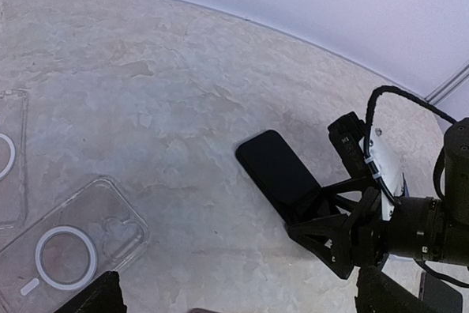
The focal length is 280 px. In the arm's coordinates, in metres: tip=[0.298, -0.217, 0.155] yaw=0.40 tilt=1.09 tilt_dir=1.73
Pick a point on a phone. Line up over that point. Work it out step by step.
Phone: pixel (437, 295)
Spot straight below the gripper: (167, 300)
Offset right in the picture ~ 0.411 m
Offset up in the picture ~ -0.030 m
Picture right, in the arm's axes = (cos(yaw), sin(yaw)) = (cos(0.40), sin(0.40)) = (0.921, 0.389)
Picture up, in the arm's axes = (-sin(yaw), cos(yaw)) = (-0.389, 0.921)
Move = offset right * picture right + offset up * picture up = 0.411 * (0.921, 0.389) + (-0.030) * (-0.389, 0.921) = (0.390, 0.132) m
Goal = tip + move = (0.298, -0.217) + (0.390, 0.132) = (0.688, -0.085) m
Distance to move = sqrt(0.390**2 + 0.132**2) = 0.412 m
Lined up to begin with (within 0.02 m)? 0.412 >= 0.02, so no
